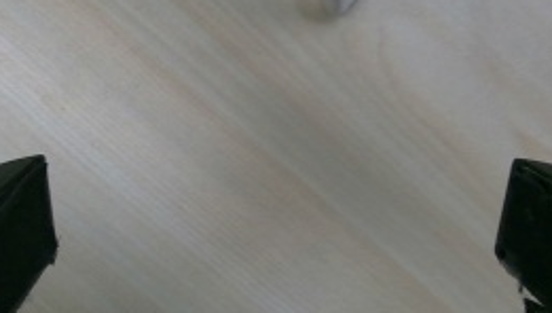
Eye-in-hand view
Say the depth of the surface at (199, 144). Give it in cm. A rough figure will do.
18 cm.
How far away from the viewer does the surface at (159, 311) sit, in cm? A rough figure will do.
19 cm.
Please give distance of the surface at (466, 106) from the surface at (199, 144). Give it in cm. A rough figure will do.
11 cm.
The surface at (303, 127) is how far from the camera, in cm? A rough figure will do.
18 cm.
